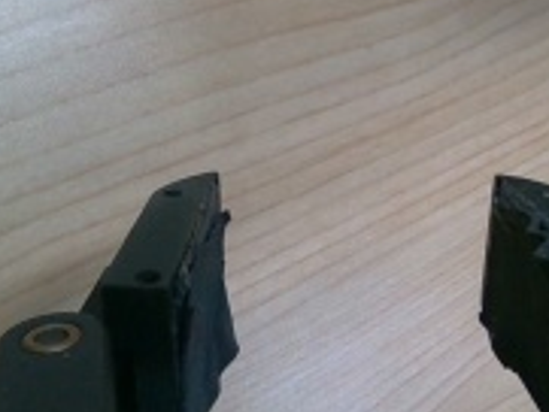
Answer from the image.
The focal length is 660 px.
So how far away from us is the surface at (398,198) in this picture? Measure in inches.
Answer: 6.7 inches.
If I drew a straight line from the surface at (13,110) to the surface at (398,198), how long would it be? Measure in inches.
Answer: 3.7 inches.
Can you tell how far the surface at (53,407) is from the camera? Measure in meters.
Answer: 0.061 meters.
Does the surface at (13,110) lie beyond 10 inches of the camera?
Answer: No.
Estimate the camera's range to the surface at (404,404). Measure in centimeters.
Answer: 17.0 centimeters.
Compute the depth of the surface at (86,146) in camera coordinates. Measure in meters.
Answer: 0.132 meters.
